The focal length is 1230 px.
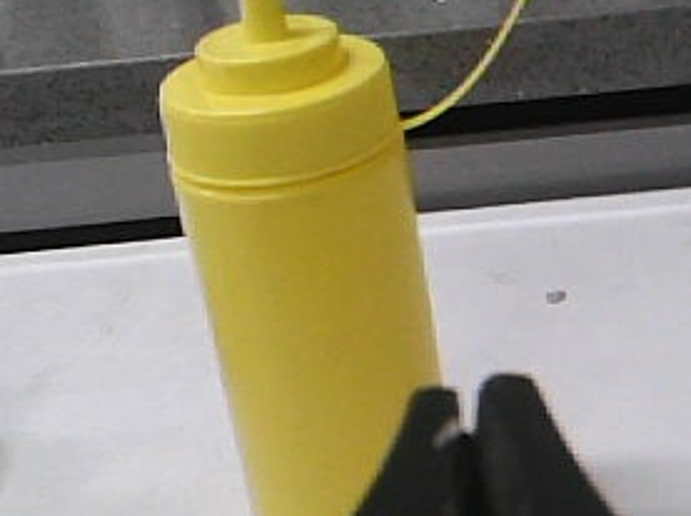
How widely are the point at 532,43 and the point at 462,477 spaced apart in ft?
1.588

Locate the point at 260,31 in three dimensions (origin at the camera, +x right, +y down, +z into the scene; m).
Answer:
(-0.021, -0.056, 0.305)

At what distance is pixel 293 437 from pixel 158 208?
32.4cm

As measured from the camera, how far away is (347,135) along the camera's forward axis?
11.81 inches

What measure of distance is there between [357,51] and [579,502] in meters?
0.243

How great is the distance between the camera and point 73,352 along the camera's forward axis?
55.3cm

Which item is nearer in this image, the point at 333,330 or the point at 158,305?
the point at 333,330

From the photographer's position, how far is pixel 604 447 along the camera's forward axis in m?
0.431

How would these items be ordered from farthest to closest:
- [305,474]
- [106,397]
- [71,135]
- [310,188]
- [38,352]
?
[71,135] → [38,352] → [106,397] → [305,474] → [310,188]

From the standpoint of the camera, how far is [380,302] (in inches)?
12.65

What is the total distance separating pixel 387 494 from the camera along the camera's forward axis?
93mm

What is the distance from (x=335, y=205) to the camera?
304 millimetres

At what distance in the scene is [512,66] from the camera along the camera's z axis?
1.853ft

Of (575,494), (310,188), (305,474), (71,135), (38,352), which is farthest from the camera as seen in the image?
(71,135)

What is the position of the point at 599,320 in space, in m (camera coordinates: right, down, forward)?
(0.105, 0.026, 0.503)

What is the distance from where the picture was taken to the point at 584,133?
592mm

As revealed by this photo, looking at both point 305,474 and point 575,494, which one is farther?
point 305,474

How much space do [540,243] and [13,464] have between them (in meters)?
0.243

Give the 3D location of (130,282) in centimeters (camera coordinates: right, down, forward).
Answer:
(-10.1, 1.1, 60.2)

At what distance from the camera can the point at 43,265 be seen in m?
0.633

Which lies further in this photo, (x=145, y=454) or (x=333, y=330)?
(x=145, y=454)

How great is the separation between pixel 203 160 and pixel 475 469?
21.2cm

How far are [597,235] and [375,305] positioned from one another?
0.877 feet
